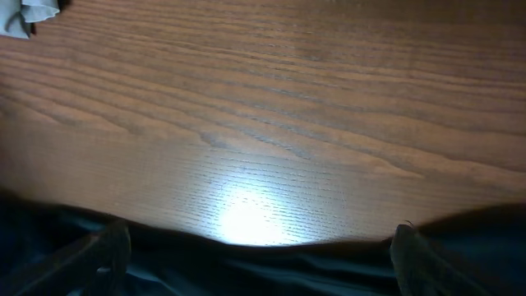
Which direction and how far sideways to align the fingertips with the black garment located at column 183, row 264?
(1) right: 8.2 cm
(2) left: 8.2 cm

2

In the direction the gripper is pointing, how far off is the black garment?
(1) 13.1 cm
(2) 26.6 cm

1

